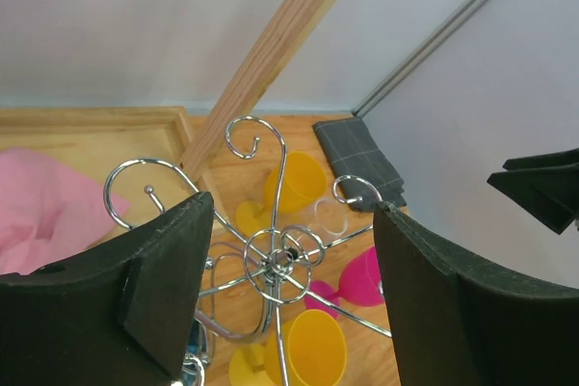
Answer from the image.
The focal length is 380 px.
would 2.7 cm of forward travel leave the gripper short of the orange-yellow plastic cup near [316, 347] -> yes
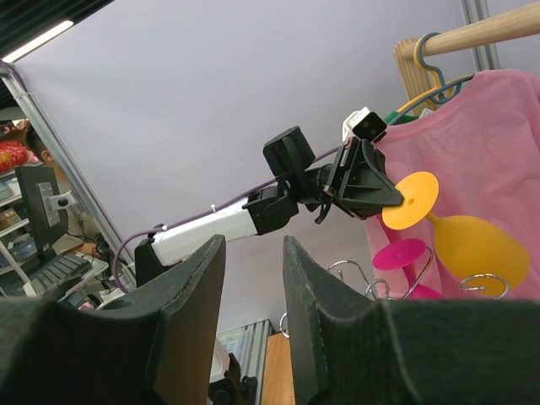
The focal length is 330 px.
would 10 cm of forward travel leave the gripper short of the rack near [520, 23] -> yes
